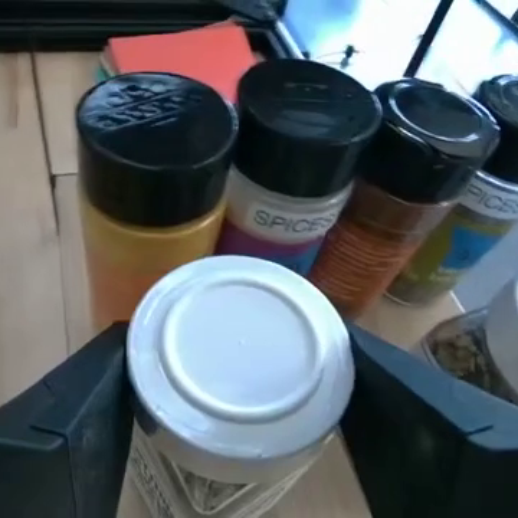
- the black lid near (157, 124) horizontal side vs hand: left
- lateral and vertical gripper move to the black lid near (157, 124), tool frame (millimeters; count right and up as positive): [-19, 46]
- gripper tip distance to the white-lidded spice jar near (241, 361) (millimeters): 21
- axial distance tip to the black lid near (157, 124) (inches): 1.3
